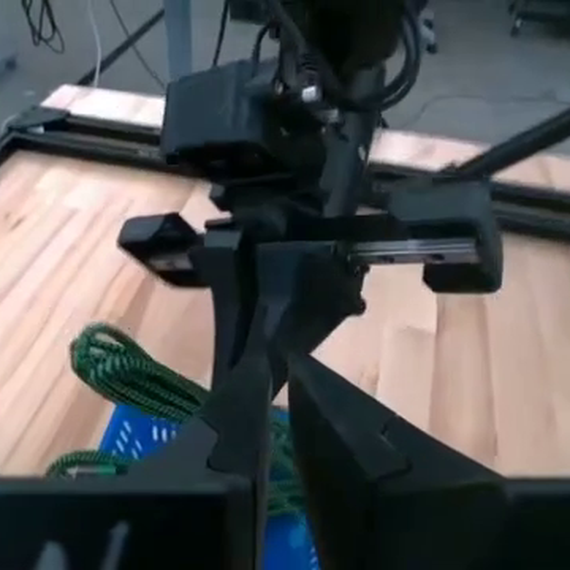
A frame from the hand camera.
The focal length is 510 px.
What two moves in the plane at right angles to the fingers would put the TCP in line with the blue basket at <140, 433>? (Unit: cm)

Left: 7.4 centimeters; down: 15.4 centimeters

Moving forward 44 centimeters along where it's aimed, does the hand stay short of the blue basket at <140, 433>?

No

